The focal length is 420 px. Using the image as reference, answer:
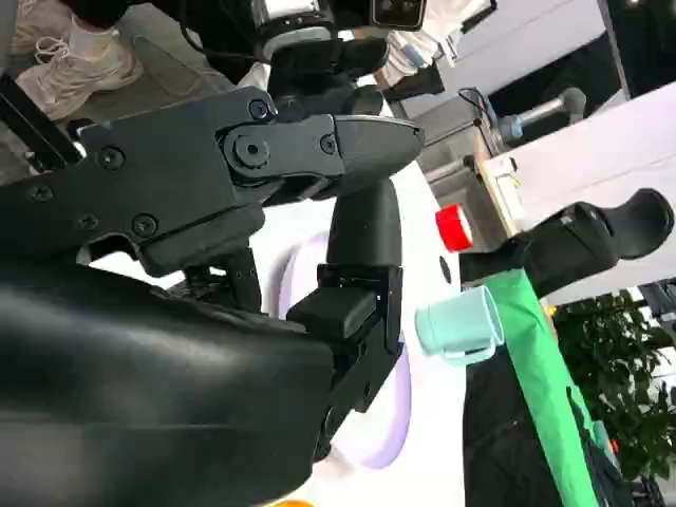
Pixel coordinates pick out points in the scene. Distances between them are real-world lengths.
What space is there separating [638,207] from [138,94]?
1.564m

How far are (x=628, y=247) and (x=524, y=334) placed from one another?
557mm

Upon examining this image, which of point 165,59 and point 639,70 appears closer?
point 165,59

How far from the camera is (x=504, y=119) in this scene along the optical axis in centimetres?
204.8

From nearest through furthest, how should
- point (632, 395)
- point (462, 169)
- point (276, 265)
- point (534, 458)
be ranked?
point (276, 265)
point (534, 458)
point (462, 169)
point (632, 395)

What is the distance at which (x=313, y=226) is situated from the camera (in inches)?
15.36

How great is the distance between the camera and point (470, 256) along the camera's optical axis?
1.545m

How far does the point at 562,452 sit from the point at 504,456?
4.18 inches

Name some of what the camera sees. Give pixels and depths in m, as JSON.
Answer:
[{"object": "mug", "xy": [459, 322], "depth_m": 0.522}]

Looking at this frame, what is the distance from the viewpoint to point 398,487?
371mm

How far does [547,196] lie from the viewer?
1981 millimetres

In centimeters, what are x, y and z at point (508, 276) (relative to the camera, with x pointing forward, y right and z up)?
(117.6, 48.4, -5.4)

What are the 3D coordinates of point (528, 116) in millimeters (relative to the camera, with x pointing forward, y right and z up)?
(2014, 931, 690)

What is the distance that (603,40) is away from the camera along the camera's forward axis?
195.0 centimetres

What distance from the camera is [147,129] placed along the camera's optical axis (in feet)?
0.226

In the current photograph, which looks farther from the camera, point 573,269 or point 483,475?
point 573,269

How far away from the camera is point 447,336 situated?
0.528m

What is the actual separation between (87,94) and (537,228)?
4.616ft
